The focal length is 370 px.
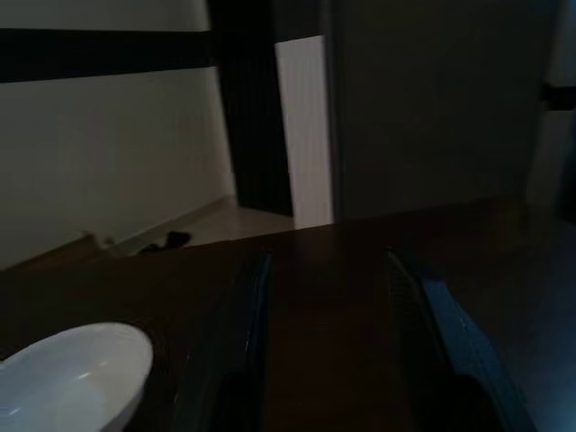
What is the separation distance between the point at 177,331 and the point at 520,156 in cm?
79.0

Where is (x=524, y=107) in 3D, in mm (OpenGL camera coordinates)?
(500, 222, -777)

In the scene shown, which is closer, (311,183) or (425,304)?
(425,304)

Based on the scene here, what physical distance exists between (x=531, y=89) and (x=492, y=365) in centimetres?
88.7

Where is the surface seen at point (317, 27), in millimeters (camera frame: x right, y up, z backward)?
(65, 435, -858)

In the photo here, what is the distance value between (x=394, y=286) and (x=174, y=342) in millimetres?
362

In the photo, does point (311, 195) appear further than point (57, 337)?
Yes

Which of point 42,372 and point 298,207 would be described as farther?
point 298,207

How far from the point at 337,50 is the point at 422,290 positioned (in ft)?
3.008

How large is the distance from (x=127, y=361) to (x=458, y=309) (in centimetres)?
34.7

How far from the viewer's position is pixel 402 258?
0.099 meters

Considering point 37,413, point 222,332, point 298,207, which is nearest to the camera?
point 222,332

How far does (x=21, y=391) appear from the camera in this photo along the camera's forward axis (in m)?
0.318

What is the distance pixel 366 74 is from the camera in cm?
87.1

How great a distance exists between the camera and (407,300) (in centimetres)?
8.6

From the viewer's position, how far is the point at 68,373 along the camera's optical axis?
340 millimetres

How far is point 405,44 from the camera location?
817mm

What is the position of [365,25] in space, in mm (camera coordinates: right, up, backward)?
(176, 431, -842)

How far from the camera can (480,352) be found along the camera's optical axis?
6.8 cm

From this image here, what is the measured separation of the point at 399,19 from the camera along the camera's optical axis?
0.809m

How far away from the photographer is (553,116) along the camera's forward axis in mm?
760

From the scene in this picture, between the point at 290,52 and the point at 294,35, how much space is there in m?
0.040

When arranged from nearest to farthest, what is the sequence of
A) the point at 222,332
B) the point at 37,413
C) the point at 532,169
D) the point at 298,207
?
the point at 222,332
the point at 37,413
the point at 532,169
the point at 298,207
